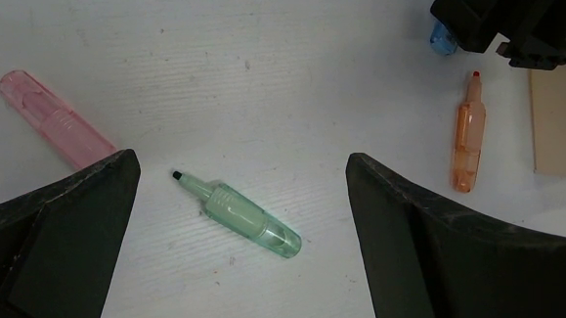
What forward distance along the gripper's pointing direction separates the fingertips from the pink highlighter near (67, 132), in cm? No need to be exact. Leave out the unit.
7
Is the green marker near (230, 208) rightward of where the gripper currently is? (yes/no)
No
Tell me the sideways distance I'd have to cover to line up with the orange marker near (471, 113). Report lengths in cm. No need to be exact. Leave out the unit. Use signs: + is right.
21
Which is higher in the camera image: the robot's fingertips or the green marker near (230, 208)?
The robot's fingertips
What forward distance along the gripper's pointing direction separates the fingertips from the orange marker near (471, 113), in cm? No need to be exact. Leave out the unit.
15
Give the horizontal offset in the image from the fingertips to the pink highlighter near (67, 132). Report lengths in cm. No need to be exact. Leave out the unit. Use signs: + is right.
-12
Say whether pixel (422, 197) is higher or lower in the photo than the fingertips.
Lower
